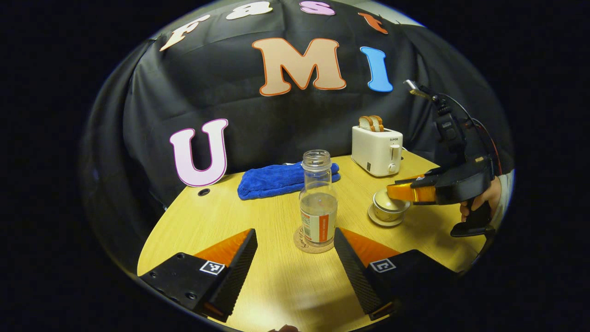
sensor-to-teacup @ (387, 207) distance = 228 mm
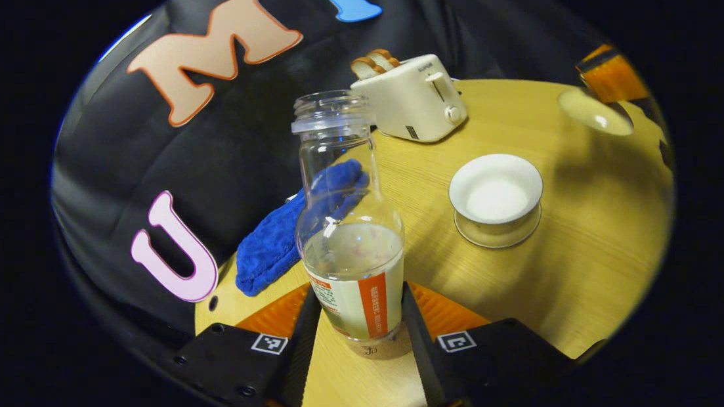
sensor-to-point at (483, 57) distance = 396 mm
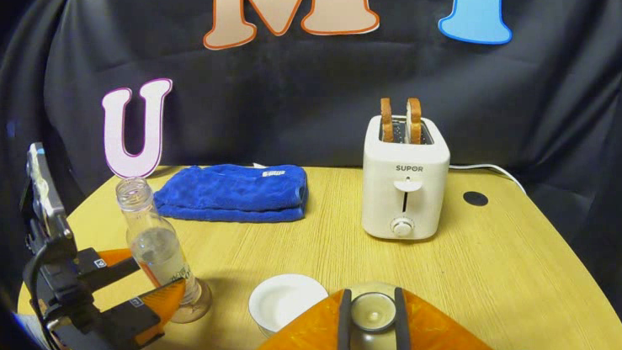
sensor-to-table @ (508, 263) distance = 314 mm
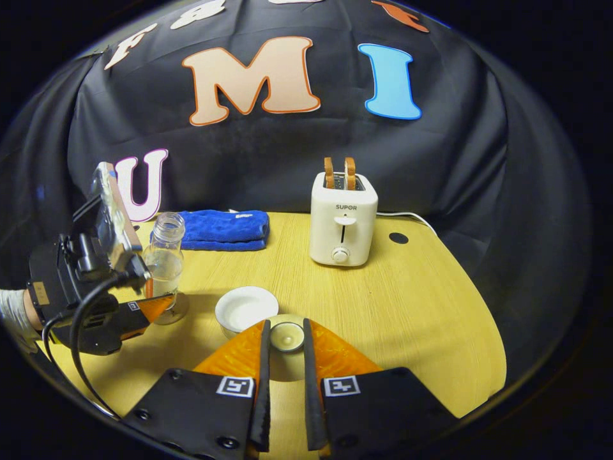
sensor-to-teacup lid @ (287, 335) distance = 124 mm
